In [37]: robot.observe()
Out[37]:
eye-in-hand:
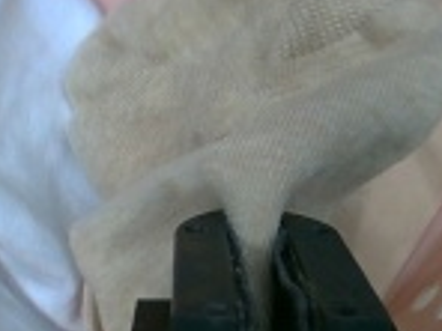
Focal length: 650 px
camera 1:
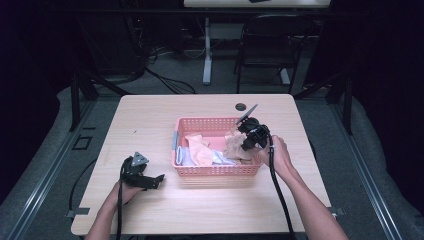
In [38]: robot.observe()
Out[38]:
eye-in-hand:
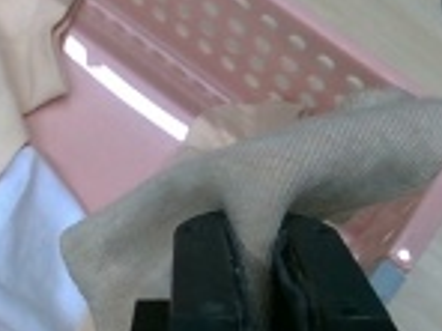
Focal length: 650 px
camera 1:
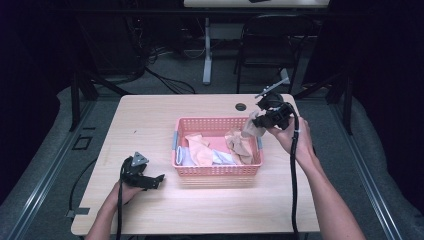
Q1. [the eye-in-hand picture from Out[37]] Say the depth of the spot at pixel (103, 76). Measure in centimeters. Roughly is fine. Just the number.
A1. 17

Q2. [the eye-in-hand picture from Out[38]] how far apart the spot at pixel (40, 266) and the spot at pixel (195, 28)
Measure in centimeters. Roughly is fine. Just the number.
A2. 14

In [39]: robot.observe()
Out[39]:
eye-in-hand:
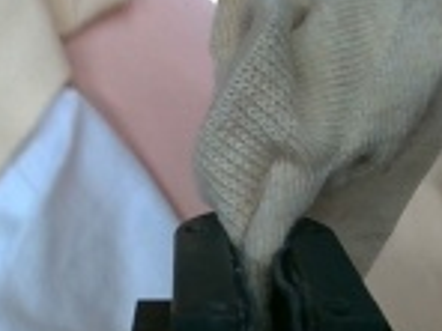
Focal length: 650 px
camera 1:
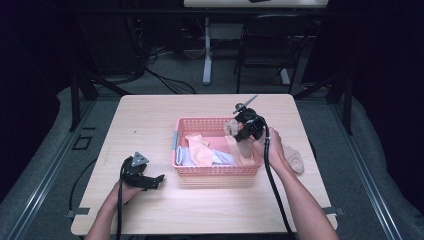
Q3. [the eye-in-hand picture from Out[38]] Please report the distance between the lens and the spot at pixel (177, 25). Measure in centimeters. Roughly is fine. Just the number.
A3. 34

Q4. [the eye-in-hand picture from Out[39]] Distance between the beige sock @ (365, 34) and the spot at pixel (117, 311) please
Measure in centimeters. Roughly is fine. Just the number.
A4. 13

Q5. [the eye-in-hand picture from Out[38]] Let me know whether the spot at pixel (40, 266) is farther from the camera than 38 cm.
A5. nope

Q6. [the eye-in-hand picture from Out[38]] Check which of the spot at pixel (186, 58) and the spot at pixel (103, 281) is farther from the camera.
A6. spot at pixel (186, 58)

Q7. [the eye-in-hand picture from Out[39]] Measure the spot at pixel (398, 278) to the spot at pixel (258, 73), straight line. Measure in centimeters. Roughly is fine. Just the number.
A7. 13

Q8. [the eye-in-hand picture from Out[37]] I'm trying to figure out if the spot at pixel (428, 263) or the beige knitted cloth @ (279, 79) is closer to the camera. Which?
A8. beige knitted cloth @ (279, 79)

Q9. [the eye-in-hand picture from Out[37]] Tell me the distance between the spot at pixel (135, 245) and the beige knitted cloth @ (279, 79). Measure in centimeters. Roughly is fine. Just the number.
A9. 5

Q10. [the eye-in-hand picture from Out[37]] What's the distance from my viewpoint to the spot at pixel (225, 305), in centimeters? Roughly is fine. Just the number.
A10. 8

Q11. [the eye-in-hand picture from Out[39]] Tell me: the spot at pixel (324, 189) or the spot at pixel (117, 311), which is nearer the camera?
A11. spot at pixel (324, 189)

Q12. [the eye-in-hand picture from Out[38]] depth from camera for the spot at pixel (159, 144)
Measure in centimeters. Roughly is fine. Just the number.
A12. 33

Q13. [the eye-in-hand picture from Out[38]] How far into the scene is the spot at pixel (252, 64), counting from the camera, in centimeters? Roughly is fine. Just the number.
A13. 32

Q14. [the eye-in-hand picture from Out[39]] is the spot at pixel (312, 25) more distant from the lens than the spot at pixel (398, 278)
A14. nope

